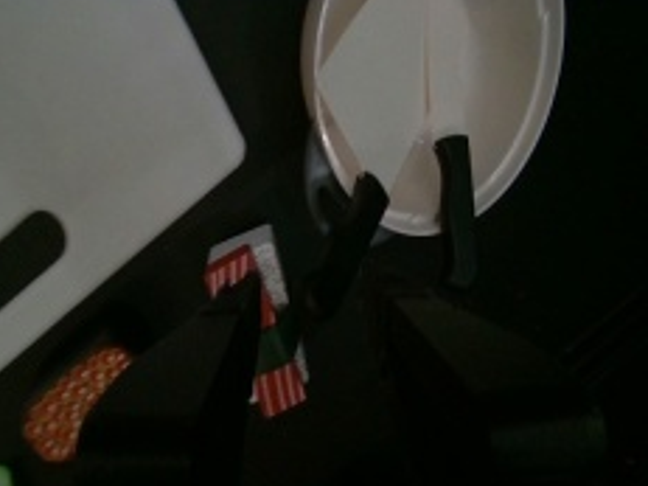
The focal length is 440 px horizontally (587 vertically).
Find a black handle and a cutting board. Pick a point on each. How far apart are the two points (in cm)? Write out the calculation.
Black handle: at (455, 155), depth ≈ 23.6 cm
Cutting board: at (68, 82), depth ≈ 20.7 cm
Difference across the image ≈ 19.5 cm
Depth difference = 23.6 − 20.7 = 2.9 cm
Distance = √(difference across the image² + depth difference²) = √(19.5² + 2.9²) = 19.7 cm
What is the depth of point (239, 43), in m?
0.22
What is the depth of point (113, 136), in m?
0.22
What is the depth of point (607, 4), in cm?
26.5
